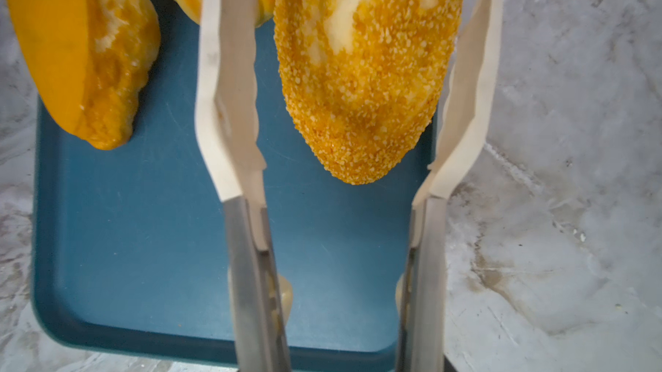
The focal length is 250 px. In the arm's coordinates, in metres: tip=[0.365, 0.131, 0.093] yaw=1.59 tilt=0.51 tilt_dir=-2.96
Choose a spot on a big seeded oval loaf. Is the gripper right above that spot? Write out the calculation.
Big seeded oval loaf: at (366, 77)
Where the gripper would land: (353, 285)
Error right in the image ~ 0.010 m
Error up in the image ~ 0.104 m
Image right, in the arm's axes = (cos(yaw), sin(yaw)) = (cos(1.59), sin(1.59)) = (-0.019, 1.000)
Image up, in the arm's axes = (-sin(yaw), cos(yaw)) = (-1.000, -0.019)
Move = error right * image right + error up * image up = 0.010 * (-0.019, 1.000) + 0.104 * (-1.000, -0.019) = (-0.104, 0.008) m
Target = tip + move = (0.365, 0.131) + (-0.104, 0.008) = (0.261, 0.139) m
Length of the move = sqrt((-0.104)**2 + 0.008**2) = 0.104 m
Lined up (within 0.02 m)? 0.104 >= 0.02, so no
